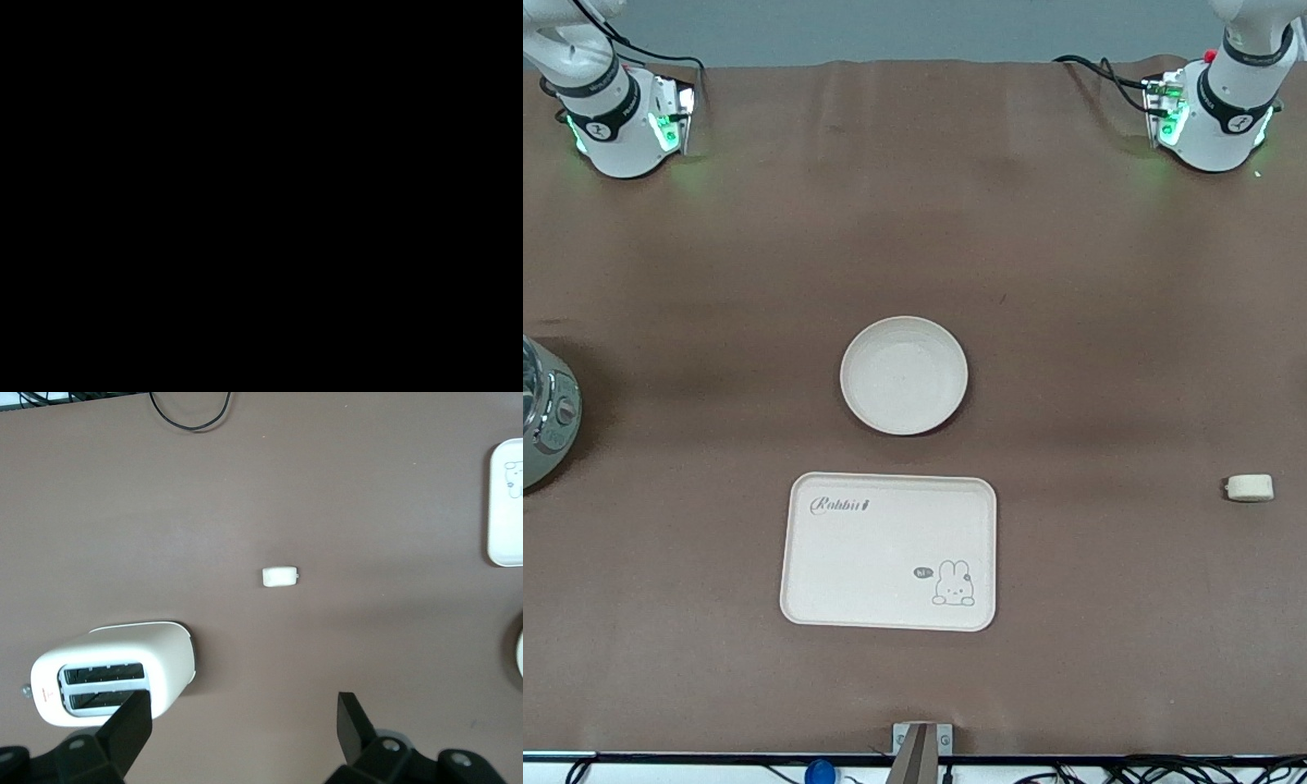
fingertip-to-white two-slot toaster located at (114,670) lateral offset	Left 23.2 cm.
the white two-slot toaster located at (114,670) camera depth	51.0 cm.
